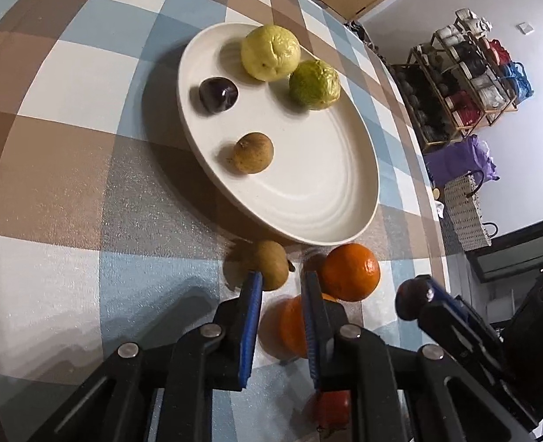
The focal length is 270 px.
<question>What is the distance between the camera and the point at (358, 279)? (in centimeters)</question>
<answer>17 centimeters.</answer>
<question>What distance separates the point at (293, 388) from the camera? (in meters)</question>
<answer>Roughly 0.15 meters from the viewpoint.</answer>
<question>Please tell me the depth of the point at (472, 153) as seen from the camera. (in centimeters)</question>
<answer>113 centimeters or so.</answer>
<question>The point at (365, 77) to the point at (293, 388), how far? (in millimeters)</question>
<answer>It comes to 453 millimeters.</answer>
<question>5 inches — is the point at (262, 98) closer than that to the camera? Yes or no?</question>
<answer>no</answer>
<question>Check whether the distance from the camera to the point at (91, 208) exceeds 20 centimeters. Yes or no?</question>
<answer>no</answer>
